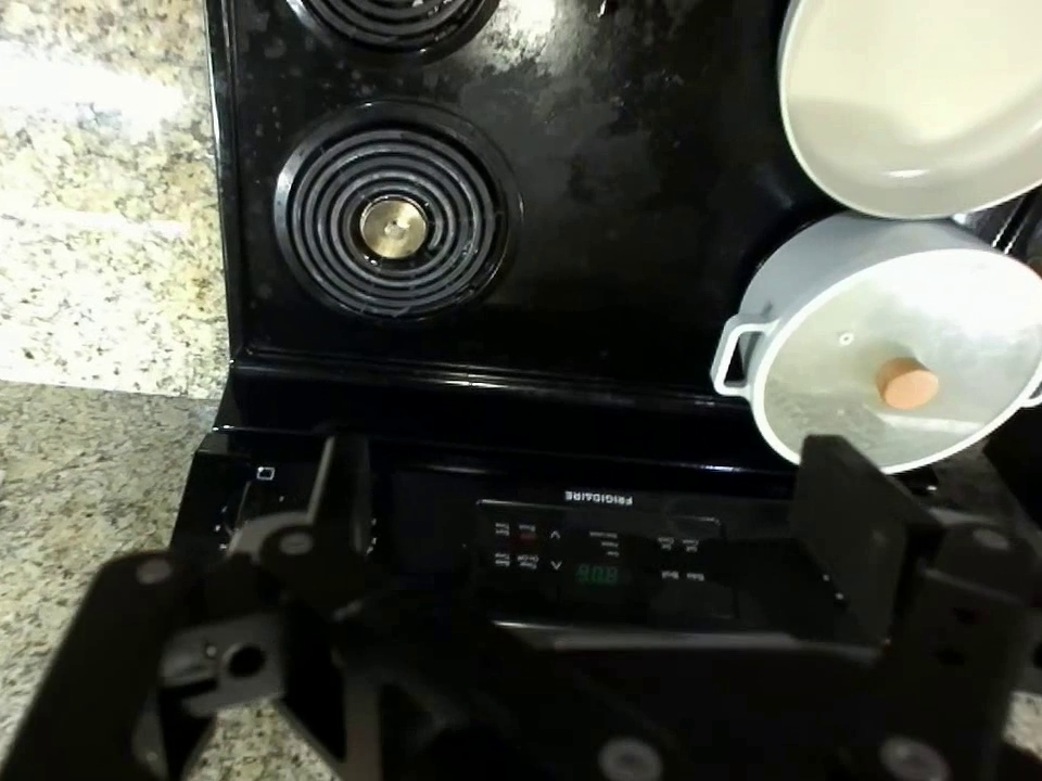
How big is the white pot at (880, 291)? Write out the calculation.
Real size: about 27.2 cm
Edges: (787, 243), (981, 437)
Size in pixels = sqrt((981 - 787)^2 + (437 - 243)^2) = 274 px
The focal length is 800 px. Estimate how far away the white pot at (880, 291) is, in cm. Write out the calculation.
Distance from the camera = focal length * real size / size in pixels = 800 * 27.2 / 274 = 79.4 cm
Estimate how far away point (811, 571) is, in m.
0.77
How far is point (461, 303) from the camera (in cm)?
82.8
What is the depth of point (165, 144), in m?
0.77
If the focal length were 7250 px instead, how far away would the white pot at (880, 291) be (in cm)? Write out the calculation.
Distance from the camera = focal length * real size / size in pixels = 7250 * 27.2 / 274 = 719.7 cm
